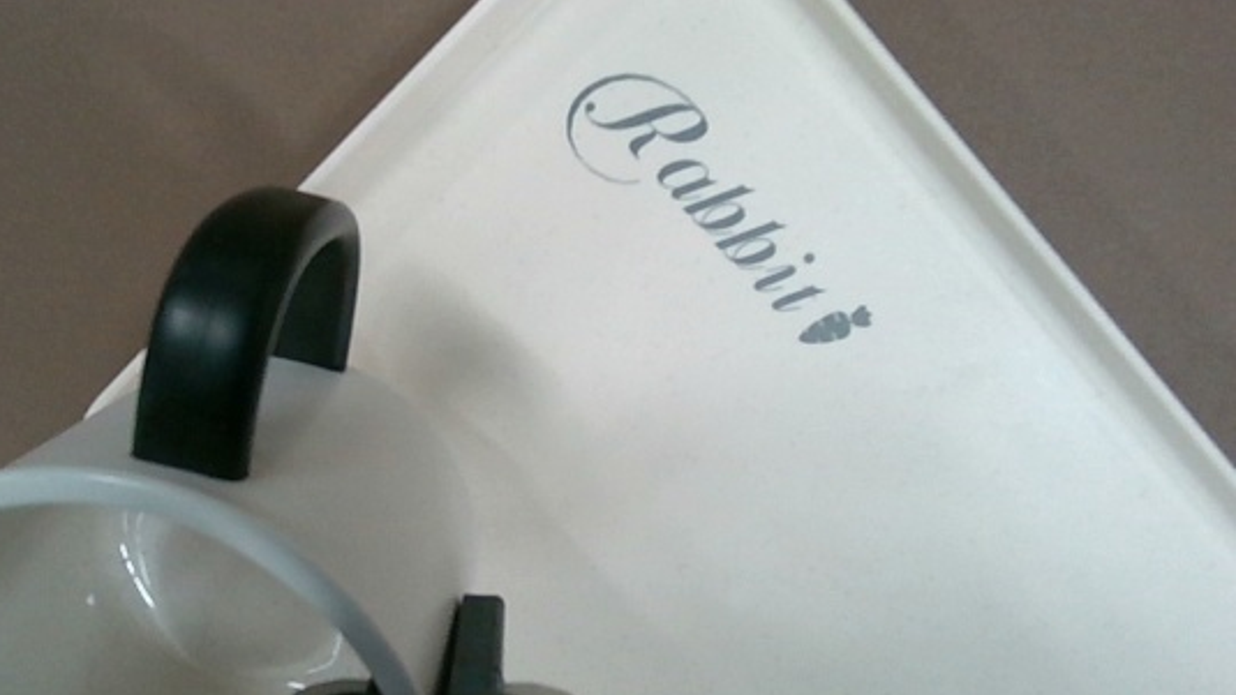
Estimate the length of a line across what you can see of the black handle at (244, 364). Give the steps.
Physical size ≈ 4.3 cm
Endpoints: (221, 476), (282, 189)
Size in the image = √((282 − 221)² + (476 − 189)²) = 293 px
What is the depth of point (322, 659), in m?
0.199
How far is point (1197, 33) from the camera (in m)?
0.196
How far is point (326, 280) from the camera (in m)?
0.162
